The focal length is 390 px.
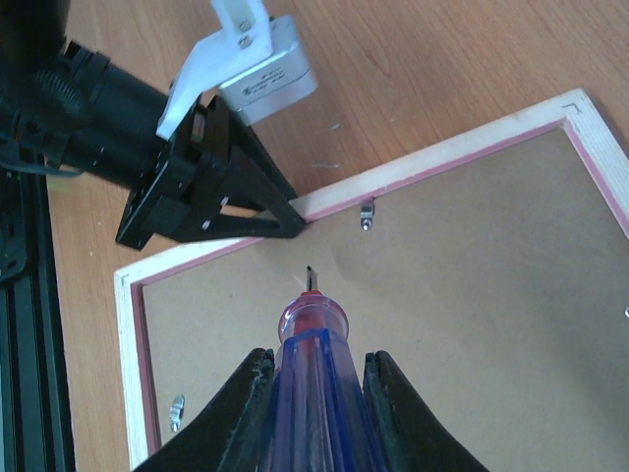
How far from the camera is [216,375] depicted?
26.2cm

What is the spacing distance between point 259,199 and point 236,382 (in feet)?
0.510

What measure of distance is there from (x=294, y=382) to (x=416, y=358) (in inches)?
6.72

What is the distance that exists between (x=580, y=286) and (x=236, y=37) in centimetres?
21.9

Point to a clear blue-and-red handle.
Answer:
[316,335]

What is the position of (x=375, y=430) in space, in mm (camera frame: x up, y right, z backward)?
(-30, 9, -59)

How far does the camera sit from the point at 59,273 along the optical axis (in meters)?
0.333

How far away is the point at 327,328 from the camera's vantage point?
0.103 meters

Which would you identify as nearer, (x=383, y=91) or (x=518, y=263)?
(x=518, y=263)

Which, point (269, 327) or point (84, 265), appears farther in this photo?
point (84, 265)

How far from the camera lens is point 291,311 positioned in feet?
0.396

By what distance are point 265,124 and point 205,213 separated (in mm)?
129

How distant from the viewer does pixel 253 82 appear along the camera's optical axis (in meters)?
0.164

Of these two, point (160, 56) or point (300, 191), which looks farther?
point (160, 56)

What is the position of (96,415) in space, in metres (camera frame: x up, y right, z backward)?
(-0.136, -0.163, -0.285)

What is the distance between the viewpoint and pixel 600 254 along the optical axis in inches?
8.26

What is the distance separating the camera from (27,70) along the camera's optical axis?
0.152 metres

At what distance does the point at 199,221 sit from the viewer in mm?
206
